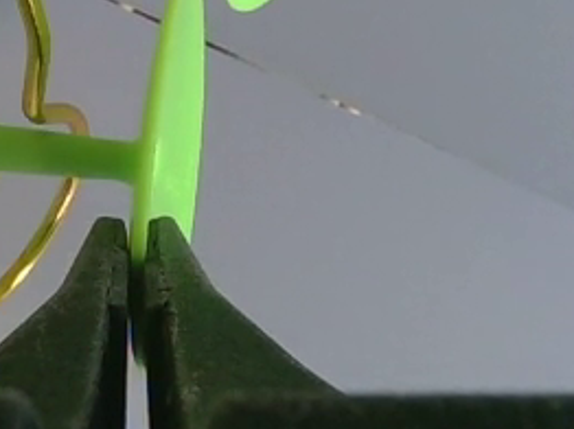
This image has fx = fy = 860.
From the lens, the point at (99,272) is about 11.1 cm away.
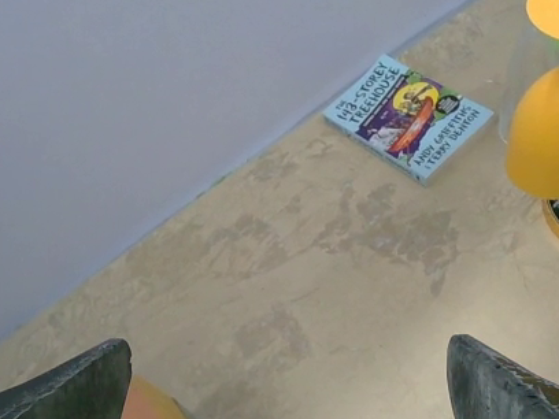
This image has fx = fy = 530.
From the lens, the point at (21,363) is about 68.1 cm away.
